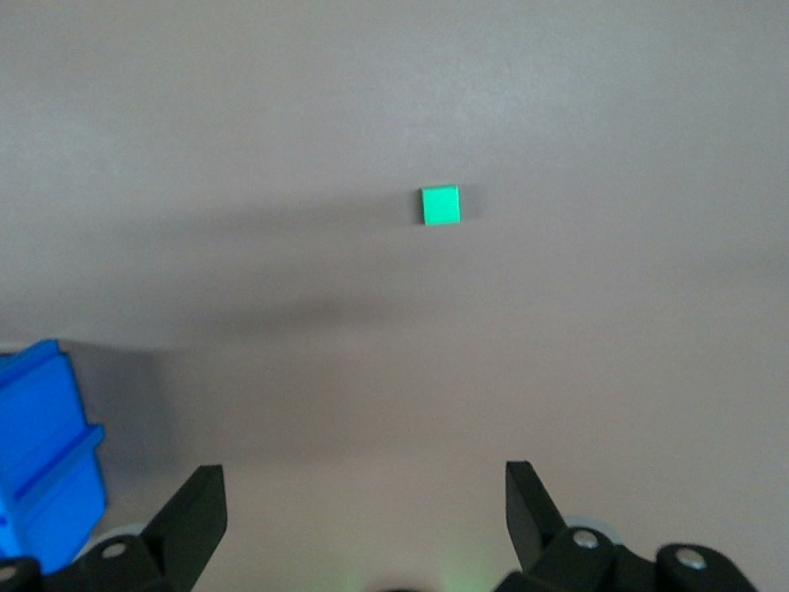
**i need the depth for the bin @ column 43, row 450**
approximately 508 millimetres

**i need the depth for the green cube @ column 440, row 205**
approximately 474 millimetres

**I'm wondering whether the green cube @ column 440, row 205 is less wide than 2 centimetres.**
no

